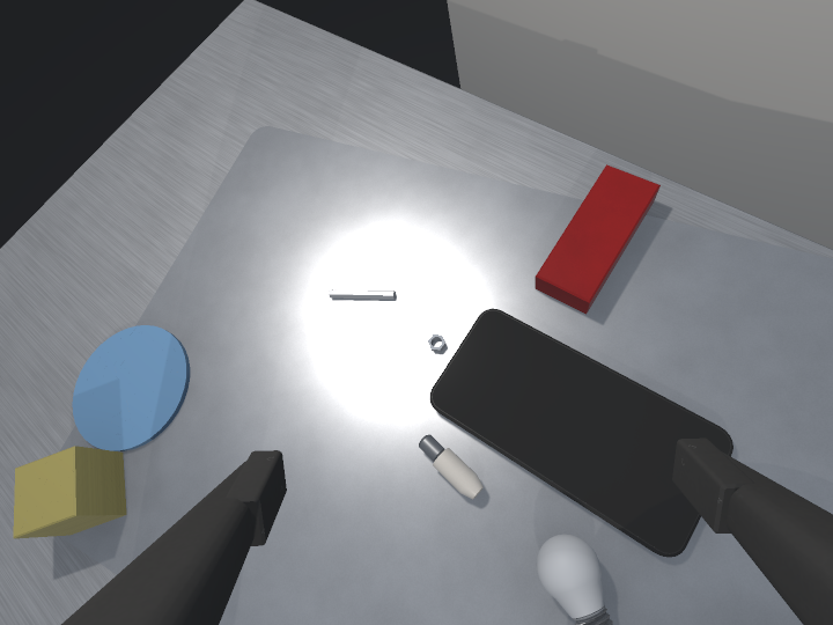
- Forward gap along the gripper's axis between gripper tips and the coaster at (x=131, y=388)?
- 22.7 centimeters
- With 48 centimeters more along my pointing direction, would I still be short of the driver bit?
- no
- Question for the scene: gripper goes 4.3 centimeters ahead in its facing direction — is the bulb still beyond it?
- yes
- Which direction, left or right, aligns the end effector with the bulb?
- right
